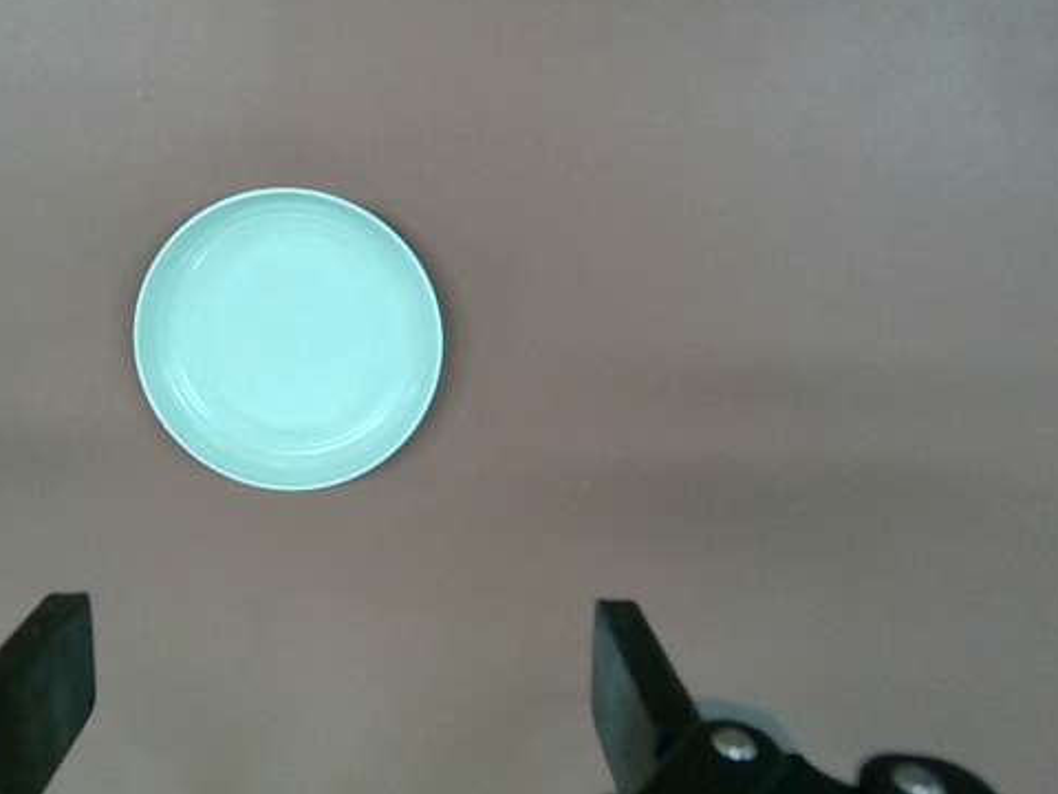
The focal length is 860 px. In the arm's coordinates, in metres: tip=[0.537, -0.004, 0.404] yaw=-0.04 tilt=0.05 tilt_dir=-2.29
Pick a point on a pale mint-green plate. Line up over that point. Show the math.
Pale mint-green plate: pixel (285, 331)
Where the gripper would land: (404, 304)
Gap right in the image ≈ -0.079 m
Gap up in the image ≈ -0.019 m
Image right, in the arm's axes = (cos(yaw), sin(yaw)) = (cos(-0.04), sin(-0.04)) = (0.999, -0.040)
Image up, in the arm's axes = (-sin(yaw), cos(yaw)) = (0.040, 0.999)
Move = gap right * image right + gap up * image up = -0.079 * (0.999, -0.040) + (-0.019) * (0.040, 0.999) = (-0.080, -0.016) m
Target = tip + move = (0.537, -0.004) + (-0.080, -0.016) = (0.457, -0.020) m
Distance to move = sqrt((-0.080)^2 + (-0.016)^2) = 0.082 m
Lined up to begin with (within 0.02 m)? 0.082 >= 0.02, so no
